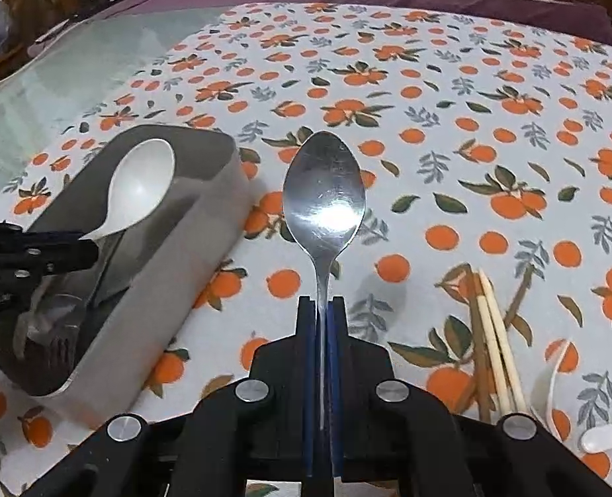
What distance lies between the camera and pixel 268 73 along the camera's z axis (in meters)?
0.44

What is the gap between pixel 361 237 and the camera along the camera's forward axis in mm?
266

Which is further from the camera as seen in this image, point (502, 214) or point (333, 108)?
point (333, 108)

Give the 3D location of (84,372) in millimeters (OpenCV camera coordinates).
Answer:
(-108, 62, 172)

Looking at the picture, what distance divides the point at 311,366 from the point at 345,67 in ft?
1.32

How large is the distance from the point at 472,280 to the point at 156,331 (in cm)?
18.8

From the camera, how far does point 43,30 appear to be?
1375mm

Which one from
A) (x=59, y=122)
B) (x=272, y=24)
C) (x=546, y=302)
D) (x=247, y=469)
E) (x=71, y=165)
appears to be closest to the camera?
(x=247, y=469)

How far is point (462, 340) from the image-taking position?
20.9 cm

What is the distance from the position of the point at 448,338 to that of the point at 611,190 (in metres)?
0.19

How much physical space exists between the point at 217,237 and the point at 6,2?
2143 millimetres

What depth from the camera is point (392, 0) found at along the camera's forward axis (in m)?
0.88

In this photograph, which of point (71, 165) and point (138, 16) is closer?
point (71, 165)

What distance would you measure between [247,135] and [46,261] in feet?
0.73

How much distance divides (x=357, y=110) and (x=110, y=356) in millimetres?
291

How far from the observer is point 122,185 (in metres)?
0.25

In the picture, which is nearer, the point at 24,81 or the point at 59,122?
the point at 59,122

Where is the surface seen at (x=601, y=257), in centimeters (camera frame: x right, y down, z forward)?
(19.6, 1.1, 22.0)

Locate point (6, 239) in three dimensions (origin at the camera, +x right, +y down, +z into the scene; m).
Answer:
(-0.172, 0.000, 0.188)

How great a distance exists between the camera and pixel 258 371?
0.09m

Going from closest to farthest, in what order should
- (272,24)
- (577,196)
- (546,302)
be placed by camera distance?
(546,302)
(577,196)
(272,24)

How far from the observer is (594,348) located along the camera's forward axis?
7.33 inches

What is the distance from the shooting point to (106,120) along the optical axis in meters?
0.43
